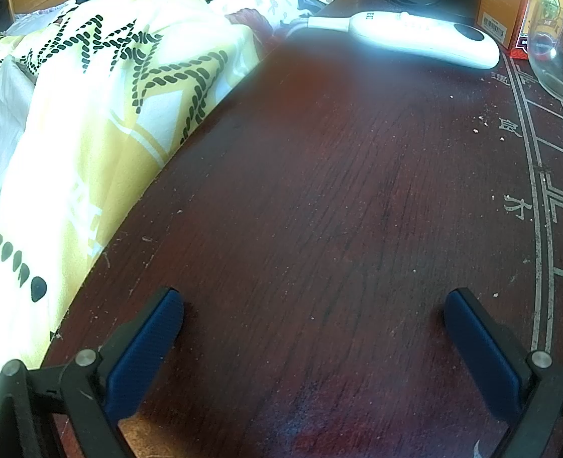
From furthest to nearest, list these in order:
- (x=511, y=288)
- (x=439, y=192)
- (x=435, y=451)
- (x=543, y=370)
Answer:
(x=439, y=192) → (x=511, y=288) → (x=435, y=451) → (x=543, y=370)

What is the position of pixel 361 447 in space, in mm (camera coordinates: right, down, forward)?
(28, 84, 94)

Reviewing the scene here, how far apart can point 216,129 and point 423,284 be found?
15.3cm

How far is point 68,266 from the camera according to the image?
0.484ft

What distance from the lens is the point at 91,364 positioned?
0.071 metres

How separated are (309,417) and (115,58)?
0.797ft

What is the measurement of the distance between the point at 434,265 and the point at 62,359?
0.192 meters

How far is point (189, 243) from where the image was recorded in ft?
0.485

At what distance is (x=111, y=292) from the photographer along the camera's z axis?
0.450ft

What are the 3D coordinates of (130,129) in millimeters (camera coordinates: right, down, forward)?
(-95, -60, 170)

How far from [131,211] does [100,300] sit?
54mm

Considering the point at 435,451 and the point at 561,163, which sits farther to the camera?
the point at 561,163

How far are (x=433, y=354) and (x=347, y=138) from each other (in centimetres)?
12.8

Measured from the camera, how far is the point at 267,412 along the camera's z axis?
0.346 ft

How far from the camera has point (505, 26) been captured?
22.3cm

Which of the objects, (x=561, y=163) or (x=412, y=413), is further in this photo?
(x=561, y=163)

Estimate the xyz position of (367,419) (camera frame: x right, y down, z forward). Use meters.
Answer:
(0.031, 0.074, 0.100)

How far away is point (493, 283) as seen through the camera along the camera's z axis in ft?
0.393

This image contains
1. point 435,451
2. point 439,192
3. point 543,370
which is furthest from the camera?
point 439,192

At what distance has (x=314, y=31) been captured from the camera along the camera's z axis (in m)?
0.257

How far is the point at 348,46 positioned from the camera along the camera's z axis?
0.782 feet

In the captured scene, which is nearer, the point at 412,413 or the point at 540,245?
the point at 412,413

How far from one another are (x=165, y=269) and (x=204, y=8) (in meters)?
0.245
